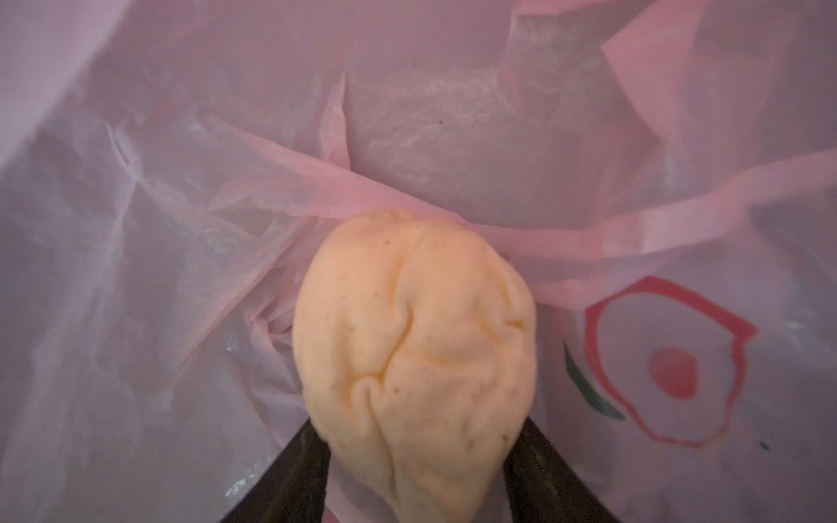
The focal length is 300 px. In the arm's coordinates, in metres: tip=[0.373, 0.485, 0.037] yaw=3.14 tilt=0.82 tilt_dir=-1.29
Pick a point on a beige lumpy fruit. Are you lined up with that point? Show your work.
Beige lumpy fruit: at (414, 320)
Going straight down, the gripper lands at: (410, 422)
Error right in the picture ≈ 0.010 m
Error up in the picture ≈ 0.027 m
Picture right, in the arm's axes = (cos(yaw), sin(yaw)) = (cos(3.14), sin(3.14)) = (-1.000, 0.002)
Picture up, in the arm's axes = (-sin(yaw), cos(yaw)) = (-0.002, -1.000)
Move = error right × picture right + error up × picture up = 0.010 × (-1.000, 0.002) + 0.027 × (-0.002, -1.000) = (-0.010, -0.027) m
Goal = tip + move = (0.373, 0.485) + (-0.010, -0.027) = (0.363, 0.458) m
Length of the move = √((-0.010)² + (-0.027)²) = 0.029 m
Lined up (within 0.02 m)? 0.029 ≥ 0.02, so no
